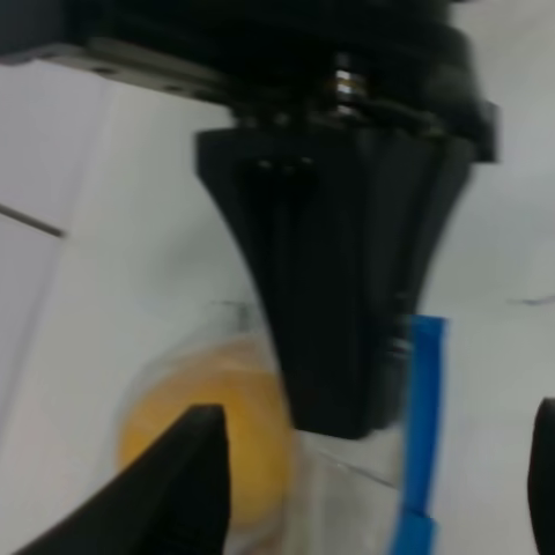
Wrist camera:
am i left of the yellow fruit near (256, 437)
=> No
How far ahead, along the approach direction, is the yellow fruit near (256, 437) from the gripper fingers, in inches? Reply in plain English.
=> The axial distance from the jaws to the yellow fruit near (256, 437) is 4.6 in.
